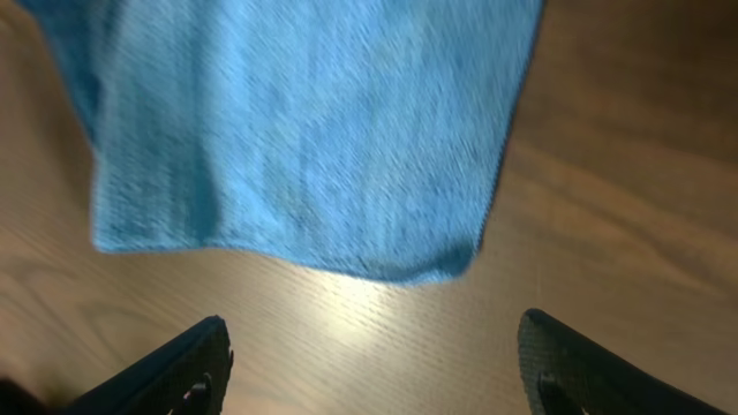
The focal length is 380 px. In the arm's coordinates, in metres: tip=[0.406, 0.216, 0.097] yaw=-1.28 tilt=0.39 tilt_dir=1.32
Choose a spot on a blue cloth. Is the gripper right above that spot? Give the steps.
Blue cloth: at (295, 120)
Where the gripper would land: (434, 230)
Offset right in the image ≈ -0.078 m
Offset up in the image ≈ 0.055 m
Image right, in the arm's axes = (cos(yaw), sin(yaw)) = (cos(-1.28), sin(-1.28)) = (0.287, -0.958)
Image up, in the arm's axes = (-sin(yaw), cos(yaw)) = (0.958, 0.287)
Move = offset right * image right + offset up * image up = -0.078 * (0.287, -0.958) + 0.055 * (0.958, 0.287) = (0.030, 0.091) m
New position = tip + move = (0.406, 0.216) + (0.030, 0.091) = (0.436, 0.307) m
Length of the move = sqrt(0.030^2 + 0.091^2) = 0.096 m
Lined up (within 0.02 m)? 0.096 >= 0.02, so no
